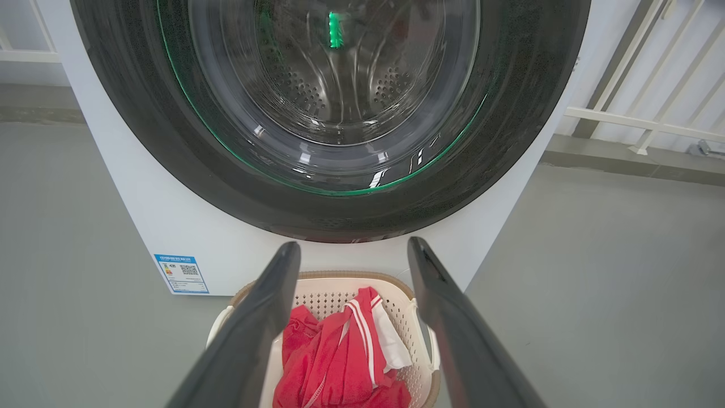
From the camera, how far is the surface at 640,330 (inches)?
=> roughly 21.4 inches
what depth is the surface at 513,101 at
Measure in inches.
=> roughly 10.9 inches
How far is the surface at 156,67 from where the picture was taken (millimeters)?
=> roughly 248 millimeters
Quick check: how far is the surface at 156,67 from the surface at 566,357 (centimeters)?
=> roughly 73.6 centimeters
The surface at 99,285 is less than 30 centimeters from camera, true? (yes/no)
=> no
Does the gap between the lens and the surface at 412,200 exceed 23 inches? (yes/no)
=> no
